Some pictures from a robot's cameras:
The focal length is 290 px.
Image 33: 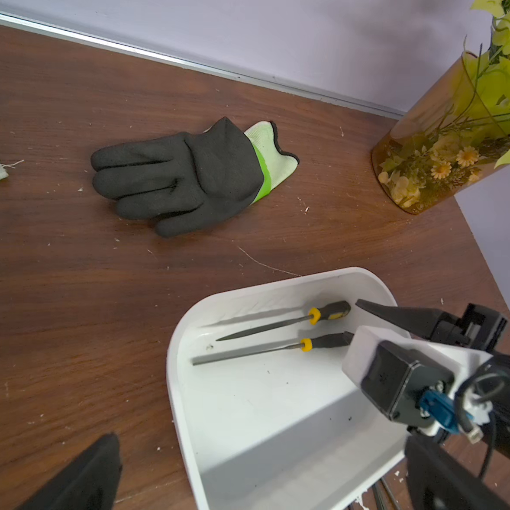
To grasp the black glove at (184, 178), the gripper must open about 10.4 cm.
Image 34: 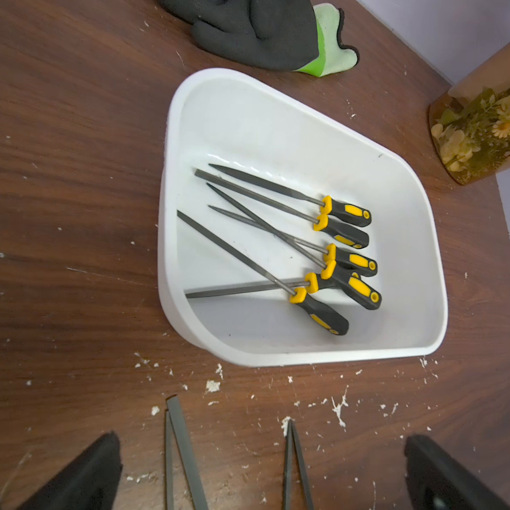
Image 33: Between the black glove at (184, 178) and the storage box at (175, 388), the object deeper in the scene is the black glove.
